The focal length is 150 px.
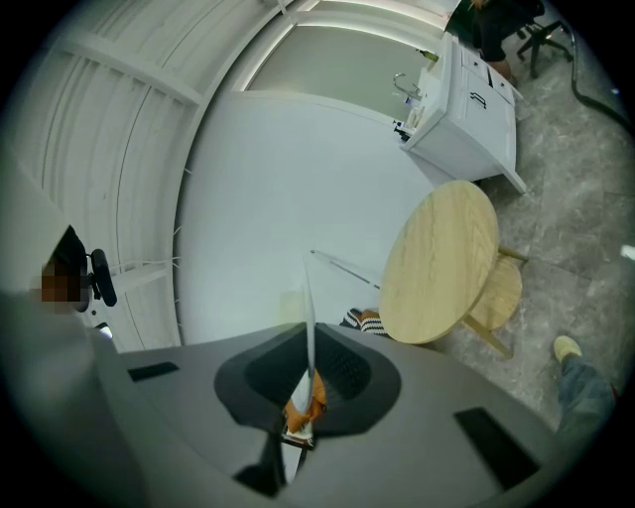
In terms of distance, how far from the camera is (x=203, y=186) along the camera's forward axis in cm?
115.8

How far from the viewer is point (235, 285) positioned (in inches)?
51.85

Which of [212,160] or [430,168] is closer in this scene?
[430,168]

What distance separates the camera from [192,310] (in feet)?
5.100

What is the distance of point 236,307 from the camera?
137.7 cm

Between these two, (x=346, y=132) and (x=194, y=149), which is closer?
(x=346, y=132)

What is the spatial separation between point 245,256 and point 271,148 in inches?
35.84

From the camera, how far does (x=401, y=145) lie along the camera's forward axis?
84.6 centimetres

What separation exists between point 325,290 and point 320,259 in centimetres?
25.6

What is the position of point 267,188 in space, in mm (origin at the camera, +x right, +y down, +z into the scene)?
(-388, -485, 1072)

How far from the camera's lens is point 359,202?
992 millimetres

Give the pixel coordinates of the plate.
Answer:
(306, 309)

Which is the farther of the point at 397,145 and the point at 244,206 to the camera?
the point at 244,206

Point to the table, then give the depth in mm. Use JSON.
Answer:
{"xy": [442, 263], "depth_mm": 324}

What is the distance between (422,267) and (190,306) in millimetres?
2369

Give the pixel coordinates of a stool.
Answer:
(496, 293)

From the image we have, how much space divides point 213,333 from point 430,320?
226.0 cm

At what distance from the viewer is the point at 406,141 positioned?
801 millimetres

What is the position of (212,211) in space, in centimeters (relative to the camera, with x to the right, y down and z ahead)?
(-96.6, -36.2, 119.5)

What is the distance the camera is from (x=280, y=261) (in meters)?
1.183
